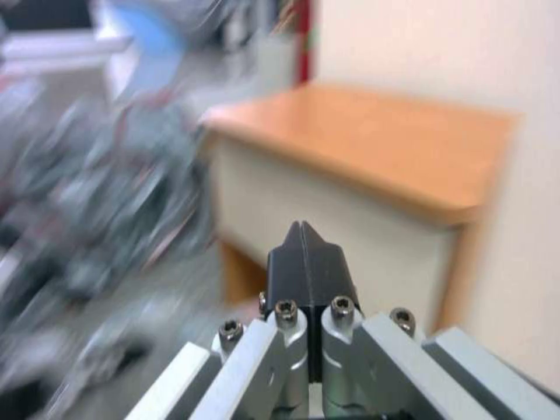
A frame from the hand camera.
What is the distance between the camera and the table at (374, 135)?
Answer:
40.2 cm
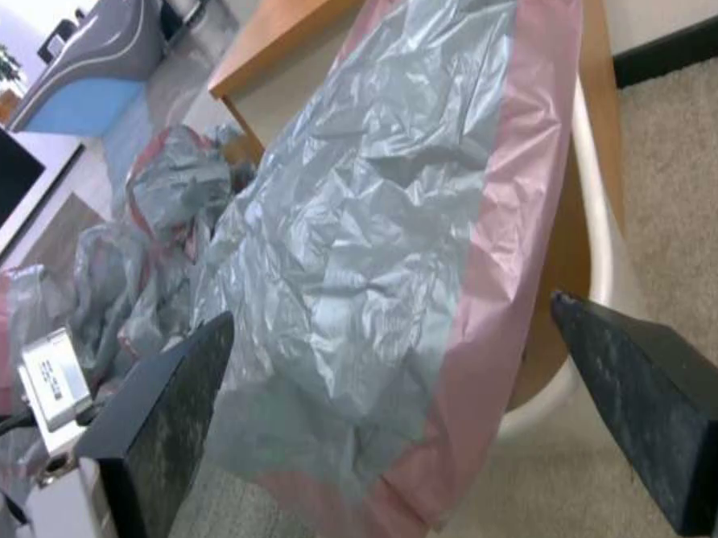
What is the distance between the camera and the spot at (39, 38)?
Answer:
435.3 cm
